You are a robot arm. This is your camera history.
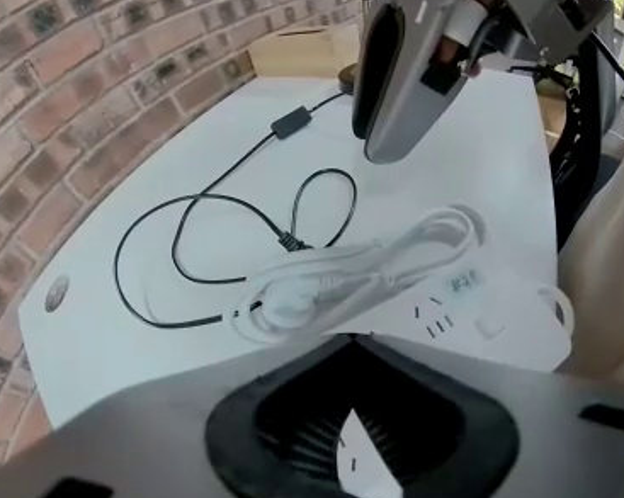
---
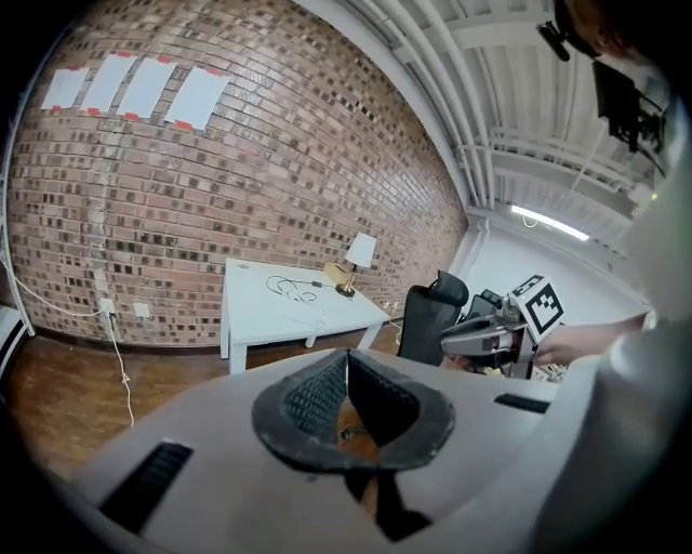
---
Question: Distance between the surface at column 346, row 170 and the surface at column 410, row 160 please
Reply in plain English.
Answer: About 76.3 cm apart.

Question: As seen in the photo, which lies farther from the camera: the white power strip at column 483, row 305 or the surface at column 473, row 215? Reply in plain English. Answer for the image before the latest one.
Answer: The surface at column 473, row 215 sits farther back.

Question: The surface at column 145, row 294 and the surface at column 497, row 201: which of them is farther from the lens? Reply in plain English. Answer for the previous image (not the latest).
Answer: The surface at column 145, row 294 lies farther out.

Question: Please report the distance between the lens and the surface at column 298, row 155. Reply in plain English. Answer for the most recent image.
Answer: Its depth is about 78.2 cm.

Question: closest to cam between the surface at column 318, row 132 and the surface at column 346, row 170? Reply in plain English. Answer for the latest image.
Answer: the surface at column 318, row 132

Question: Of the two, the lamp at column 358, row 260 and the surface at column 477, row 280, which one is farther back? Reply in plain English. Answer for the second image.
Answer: The surface at column 477, row 280 is the farther one.

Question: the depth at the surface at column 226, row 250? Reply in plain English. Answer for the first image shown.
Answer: Close to 25.7 cm.

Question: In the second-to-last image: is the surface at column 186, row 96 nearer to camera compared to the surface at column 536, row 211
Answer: No

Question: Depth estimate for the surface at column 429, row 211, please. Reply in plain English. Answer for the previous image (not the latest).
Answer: 21.0 cm or so.

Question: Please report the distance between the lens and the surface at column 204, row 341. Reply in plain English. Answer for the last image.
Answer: Looks like 85.3 cm.

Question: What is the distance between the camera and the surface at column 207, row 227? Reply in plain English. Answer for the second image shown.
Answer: 66.0 cm or so.

